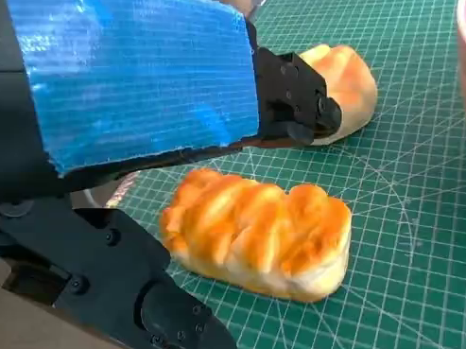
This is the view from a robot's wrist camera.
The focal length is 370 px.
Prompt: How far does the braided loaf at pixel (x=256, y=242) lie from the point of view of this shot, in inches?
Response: 7.4 inches

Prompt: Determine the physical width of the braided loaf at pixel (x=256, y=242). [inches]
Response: 2.3 inches

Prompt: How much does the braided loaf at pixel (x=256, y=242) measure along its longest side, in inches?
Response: 4.3 inches

